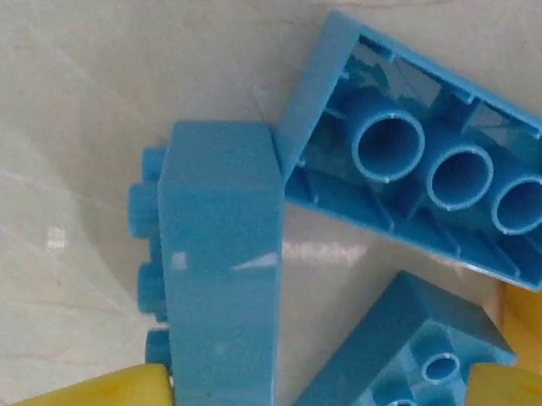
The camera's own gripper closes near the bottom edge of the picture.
(1) Is the small blue studded plastic brick near <206, 203> positioned to the left or right of the gripper in this frame?
Solution: From what I can see, left.
(2) How much higher or lower than the tool line is the small blue studded plastic brick near <206, 203>, as seen by the wrist camera?
Solution: Target offset 0.040 m up.
